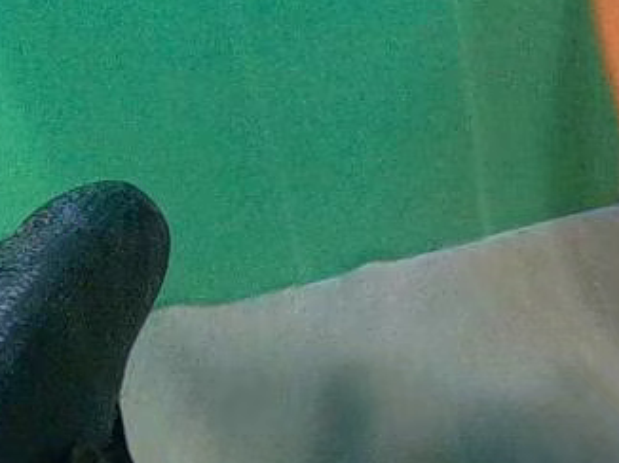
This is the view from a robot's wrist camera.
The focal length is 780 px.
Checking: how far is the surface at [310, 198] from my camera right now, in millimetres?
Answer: 354
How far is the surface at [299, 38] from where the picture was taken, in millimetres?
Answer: 313
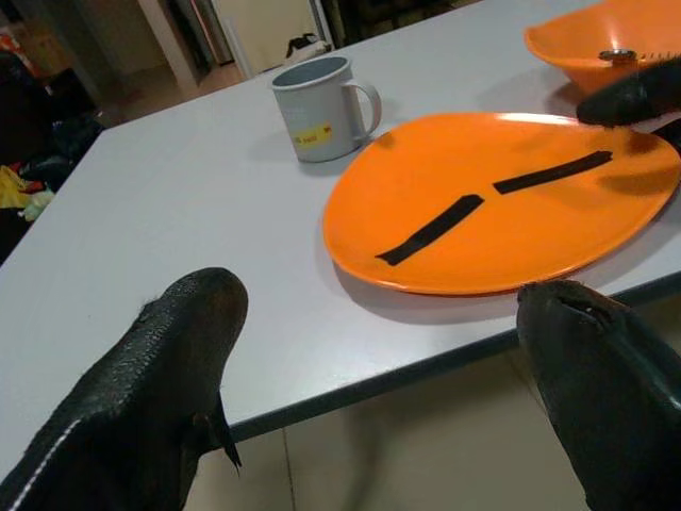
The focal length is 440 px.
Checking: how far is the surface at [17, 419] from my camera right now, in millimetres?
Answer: 280
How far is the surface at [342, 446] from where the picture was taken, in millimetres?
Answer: 880
